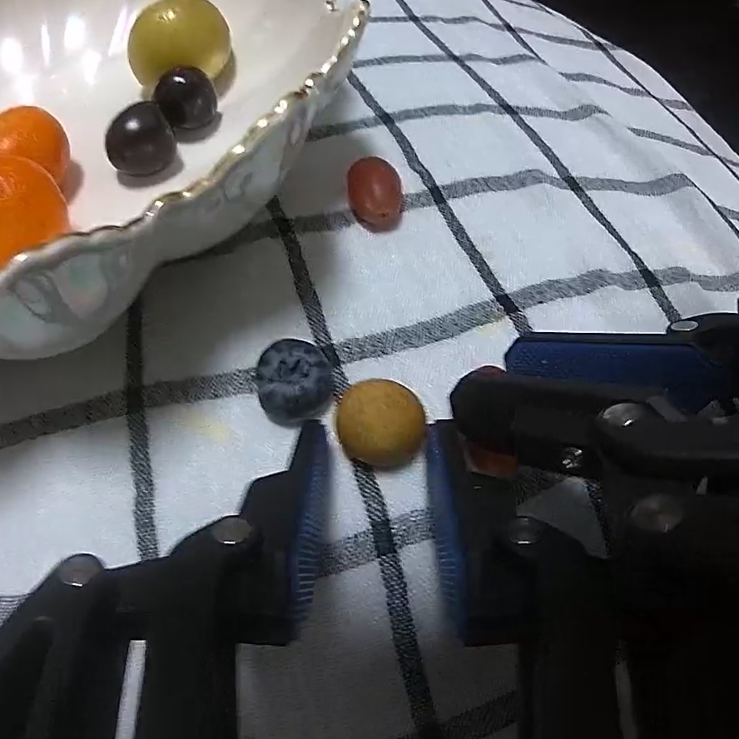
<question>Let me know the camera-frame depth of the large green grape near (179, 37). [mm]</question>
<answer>178</answer>
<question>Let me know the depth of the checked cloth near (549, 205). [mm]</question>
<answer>186</answer>
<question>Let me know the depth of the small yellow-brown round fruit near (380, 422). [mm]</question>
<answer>119</answer>
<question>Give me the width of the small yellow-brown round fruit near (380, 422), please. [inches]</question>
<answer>0.9</answer>
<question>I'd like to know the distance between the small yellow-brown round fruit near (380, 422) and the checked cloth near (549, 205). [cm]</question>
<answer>11.5</answer>
